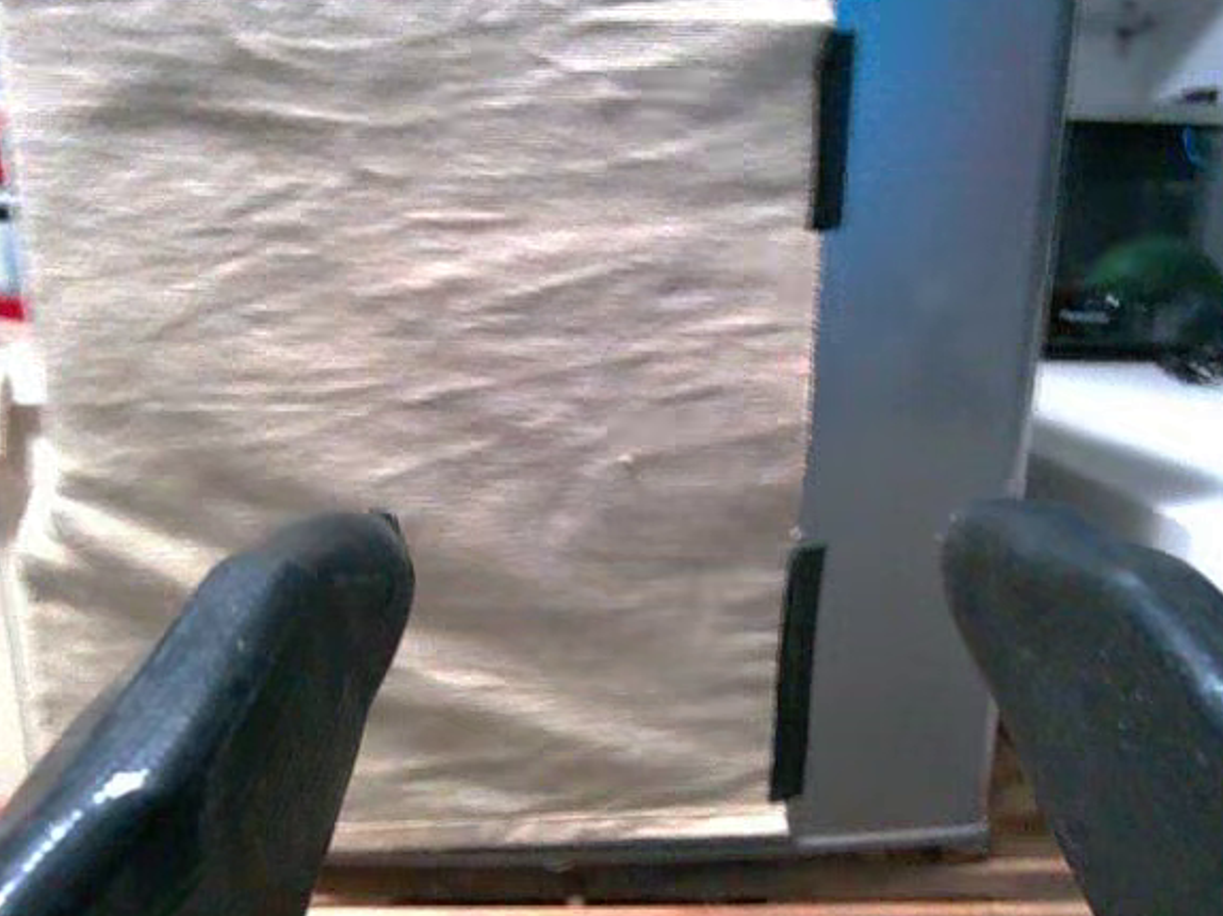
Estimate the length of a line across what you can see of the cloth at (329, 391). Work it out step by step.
Real size: about 30.9 cm
Edges: (50, 391), (806, 391)
Size in pixels = 806 - 50 = 756 px
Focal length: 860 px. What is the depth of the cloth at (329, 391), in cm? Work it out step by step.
Distance = focal length * real size / size in pixels = 860 * 30.9 / 756 = 35.2 cm
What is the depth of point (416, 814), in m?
0.41
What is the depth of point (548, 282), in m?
0.34
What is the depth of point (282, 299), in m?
0.34
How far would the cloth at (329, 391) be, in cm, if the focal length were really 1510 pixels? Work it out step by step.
Distance = focal length * real size / size in pixels = 1510 * 30.9 / 756 = 61.7 cm
